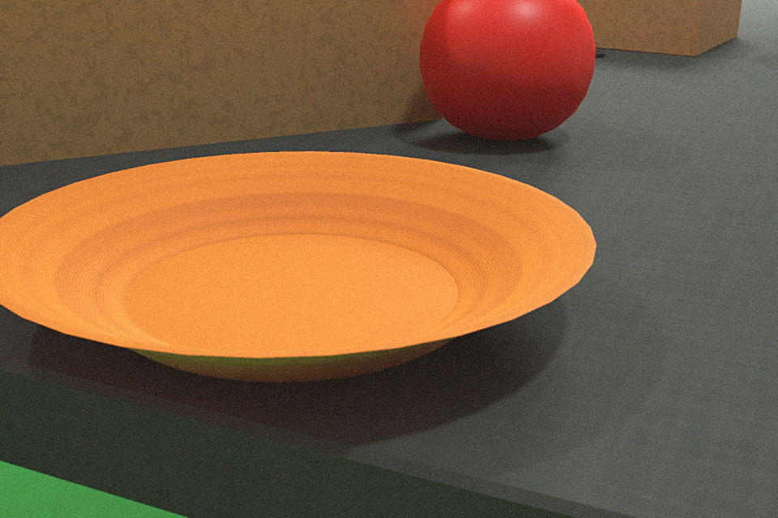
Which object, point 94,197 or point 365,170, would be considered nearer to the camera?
point 94,197

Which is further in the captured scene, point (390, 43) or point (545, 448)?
point (390, 43)

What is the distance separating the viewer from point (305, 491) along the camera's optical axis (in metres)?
0.21

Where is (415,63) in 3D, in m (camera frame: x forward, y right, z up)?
(0.477, 0.013, 0.093)

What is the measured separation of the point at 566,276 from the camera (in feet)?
0.77

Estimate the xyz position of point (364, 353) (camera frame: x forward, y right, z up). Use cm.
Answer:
(20.1, -0.5, -1.9)

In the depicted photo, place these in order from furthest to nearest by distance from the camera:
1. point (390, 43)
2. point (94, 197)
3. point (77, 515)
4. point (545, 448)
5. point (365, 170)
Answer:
point (77, 515)
point (390, 43)
point (365, 170)
point (94, 197)
point (545, 448)

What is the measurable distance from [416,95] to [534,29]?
3.47 inches

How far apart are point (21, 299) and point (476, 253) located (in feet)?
0.41

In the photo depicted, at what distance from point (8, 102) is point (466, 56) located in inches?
7.31

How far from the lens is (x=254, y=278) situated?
280 mm

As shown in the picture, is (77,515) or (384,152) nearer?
(384,152)

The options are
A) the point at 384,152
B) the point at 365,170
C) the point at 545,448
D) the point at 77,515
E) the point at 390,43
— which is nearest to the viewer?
the point at 545,448

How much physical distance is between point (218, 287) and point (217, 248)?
32mm

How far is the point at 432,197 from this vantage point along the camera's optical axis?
318 mm

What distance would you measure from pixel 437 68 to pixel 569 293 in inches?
6.83

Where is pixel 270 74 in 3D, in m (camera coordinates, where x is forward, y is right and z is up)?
(0.446, -0.053, 0.082)

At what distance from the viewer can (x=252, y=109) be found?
0.45 meters

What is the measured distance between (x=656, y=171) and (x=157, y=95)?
0.21m

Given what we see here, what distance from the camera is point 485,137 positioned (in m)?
0.44

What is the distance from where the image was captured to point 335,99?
464 millimetres

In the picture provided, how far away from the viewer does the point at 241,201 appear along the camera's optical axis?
0.32 m

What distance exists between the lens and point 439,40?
425mm
